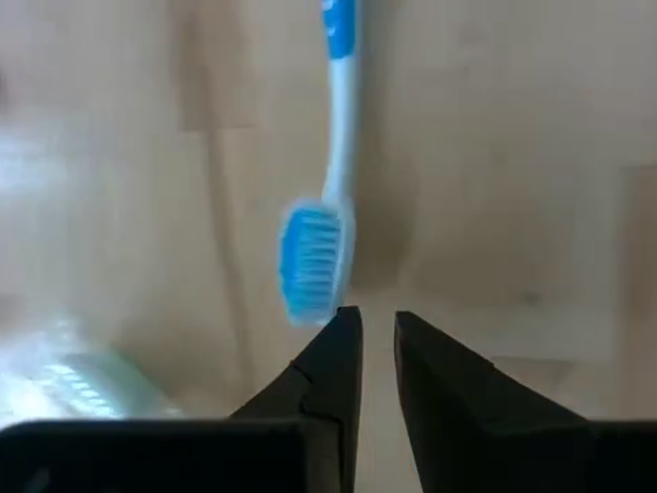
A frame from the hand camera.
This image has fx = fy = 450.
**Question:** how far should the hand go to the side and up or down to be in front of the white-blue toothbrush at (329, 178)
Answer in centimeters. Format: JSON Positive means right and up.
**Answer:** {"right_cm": -1.2, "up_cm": 3.4}

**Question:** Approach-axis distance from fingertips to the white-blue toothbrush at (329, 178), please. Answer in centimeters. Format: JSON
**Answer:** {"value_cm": 1.4}

